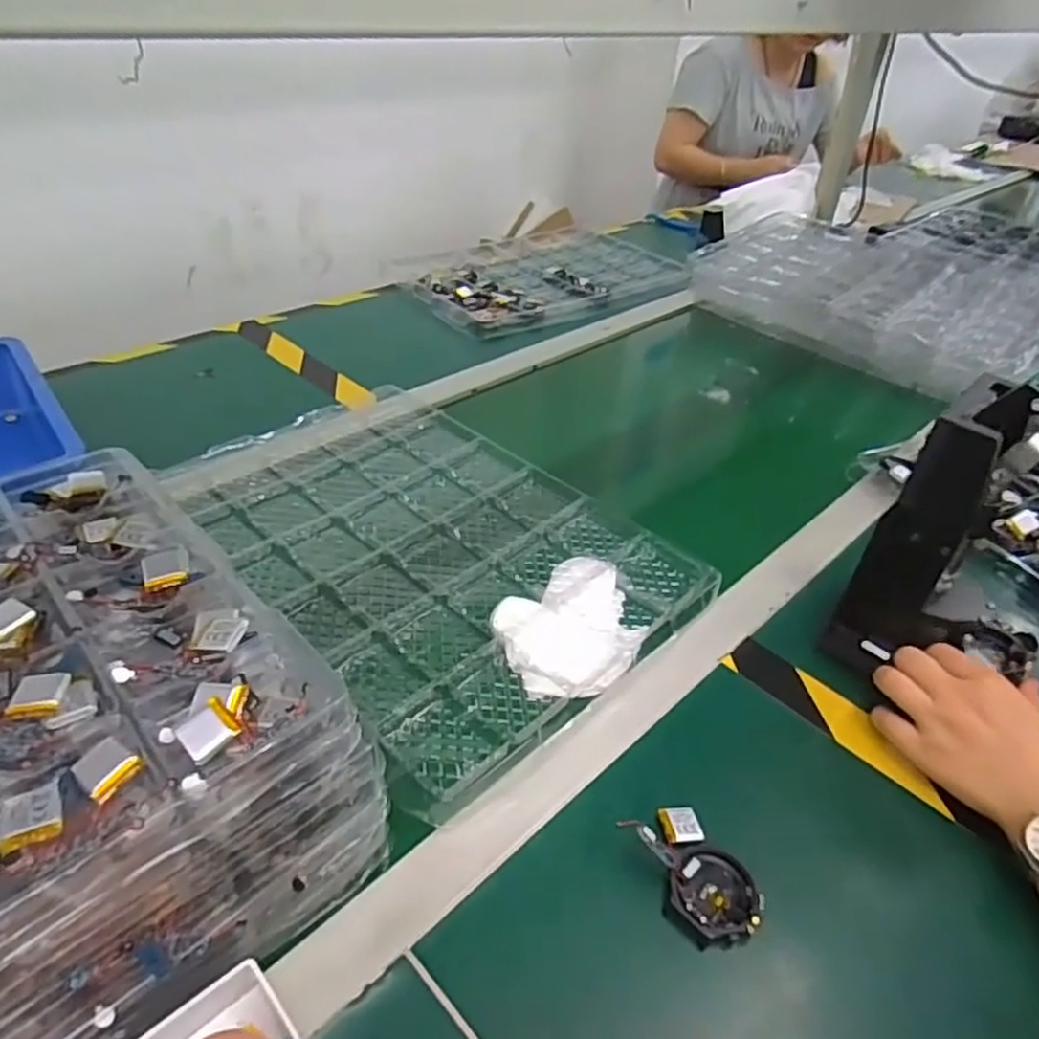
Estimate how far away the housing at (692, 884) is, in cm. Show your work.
Endpoints: (635, 820), (740, 943)
Physical span ≈ 9.3 cm
Span in pixels = √((740 − 635)² + (943 − 820)²) = 162 px
Focal length ≈ 710 px
Distance from the camera = focal length × physical span ÷ span in pixels = 710 × 9.3 ÷ 162 = 40.8 cm
